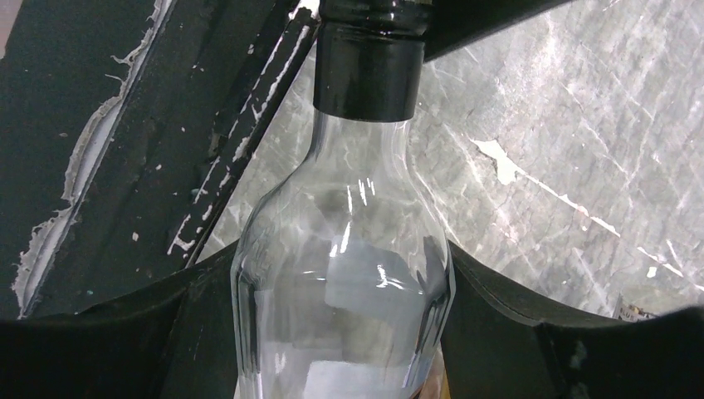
In terms of distance from the camera, by what margin does the spot at [37, 279] exceed the spot at [351, 41] in centimeters?
Answer: 10.7
If you stretched a string from the spot at [37, 279] straight to the spot at [163, 224], how long would it be in centimeters?
Answer: 7.3
I need the actual distance from the spot at [103, 238] to the spot at [463, 263], not the on-screen one. Give it in centimeters.
Answer: 19.1
Estimate depth: the spot at [149, 22]. Give it in centimeters.
Answer: 17.0
Tell me the distance from the viewpoint to the spot at [163, 224]. Give it in centimeters.
Answer: 19.6
Taking depth into account, what's the distance between the spot at [351, 41] and the spot at [555, 140] in centimeters?
Answer: 16.8
The spot at [555, 140] vs the spot at [463, 263], which is nearer the lens?
Answer: spot at [463, 263]
How far back from the lens is the spot at [103, 238] in centimeters?
Answer: 19.4
